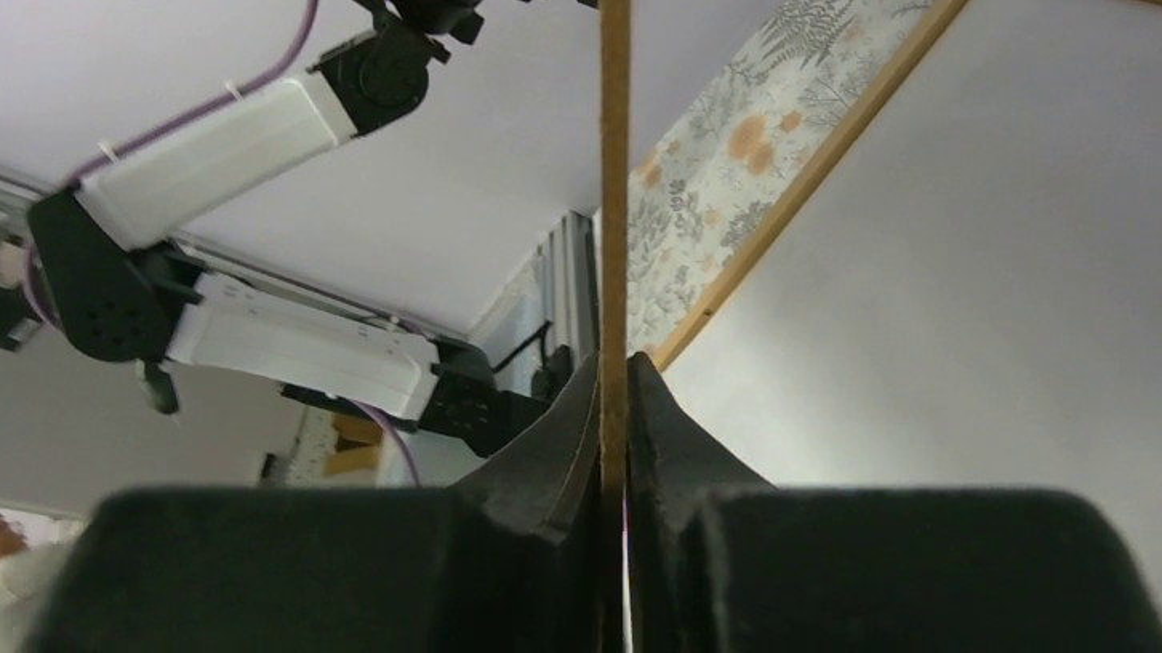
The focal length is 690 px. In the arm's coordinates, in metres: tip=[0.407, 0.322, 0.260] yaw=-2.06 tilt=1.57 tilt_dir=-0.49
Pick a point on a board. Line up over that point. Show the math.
Board: pixel (1002, 320)
Spot straight below the gripper: (1134, 579)
Offset right in the picture ≈ -0.006 m
Offset up in the picture ≈ 0.128 m
Picture right, in the arm's axes = (cos(yaw), sin(yaw)) = (cos(-2.06), sin(-2.06)) = (-0.470, -0.883)
Picture up, in the arm's axes = (-sin(yaw), cos(yaw)) = (0.883, -0.470)
Move = offset right × picture right + offset up × picture up = -0.006 × (-0.470, -0.883) + 0.128 × (0.883, -0.470) = (0.116, -0.055) m
New position = tip + move = (0.407, 0.322) + (0.116, -0.055) = (0.523, 0.267) m
Distance to move = √(0.116² + (-0.055)²) = 0.128 m
Already lined up (within 0.02 m)? 0.128 ≥ 0.02, so no
